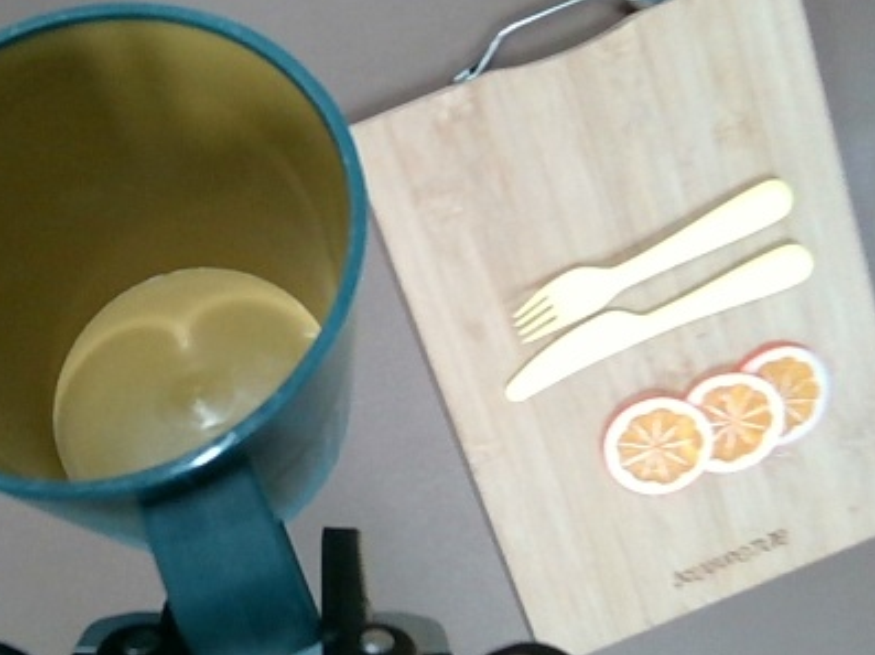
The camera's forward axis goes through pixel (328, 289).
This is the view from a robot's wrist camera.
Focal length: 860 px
What is the 3D position of the cup relative to the camera, given as x, y, z in inches with axes x right, y up, z backward?
=> (-1.7, 1.1, -6.6)
